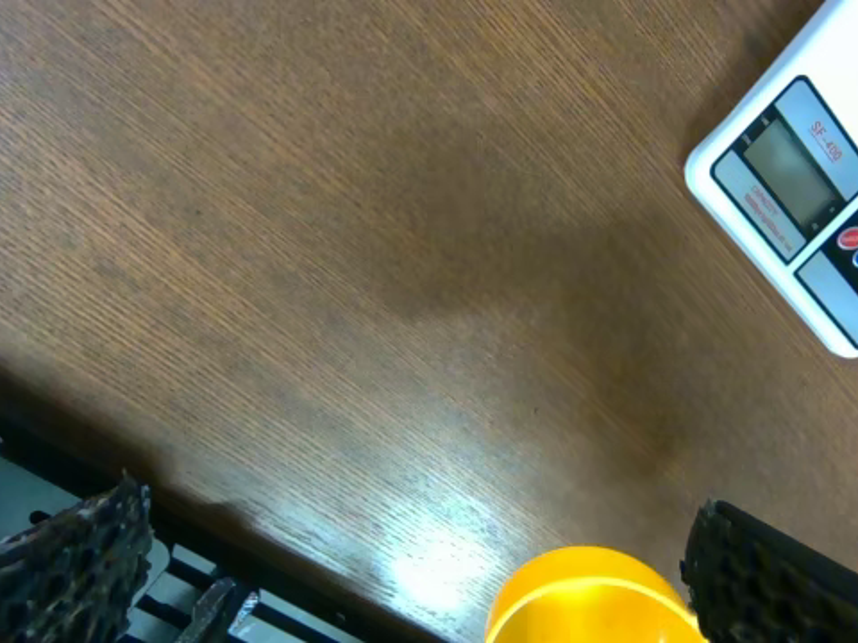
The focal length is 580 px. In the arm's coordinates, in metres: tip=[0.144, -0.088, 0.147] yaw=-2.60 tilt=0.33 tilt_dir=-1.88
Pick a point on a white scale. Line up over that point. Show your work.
White scale: pixel (833, 177)
Going straight down, the gripper lands at: (330, 312)
Offset right in the image ≈ 0.229 m
Offset up in the image ≈ 0.059 m
Image right, in the arm's axes = (cos(yaw), sin(yaw)) = (cos(-2.60), sin(-2.60)) = (-0.857, -0.516)
Image up, in the arm's axes = (-sin(yaw), cos(yaw)) = (0.516, -0.857)
Move = offset right * image right + offset up * image up = 0.229 * (-0.857, -0.516) + 0.059 * (0.516, -0.857) = (-0.166, -0.169) m
Goal = tip + move = (0.144, -0.088) + (-0.166, -0.169) = (-0.022, -0.257) m
Length of the move = sqrt((-0.166)^2 + (-0.169)^2) = 0.237 m
Lined up before moving (within 0.02 m)? 0.237 >= 0.02, so no
